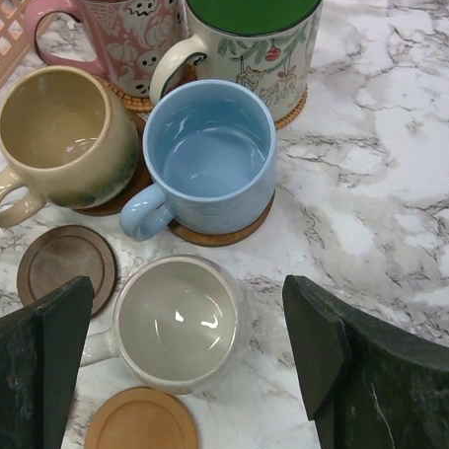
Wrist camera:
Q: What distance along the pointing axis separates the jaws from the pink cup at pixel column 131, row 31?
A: around 22.1cm
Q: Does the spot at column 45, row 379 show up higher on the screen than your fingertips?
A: no
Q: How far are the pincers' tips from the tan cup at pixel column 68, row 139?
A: around 24.9cm
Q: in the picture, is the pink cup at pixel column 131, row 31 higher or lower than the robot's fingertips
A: higher
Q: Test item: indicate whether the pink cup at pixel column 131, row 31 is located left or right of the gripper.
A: left
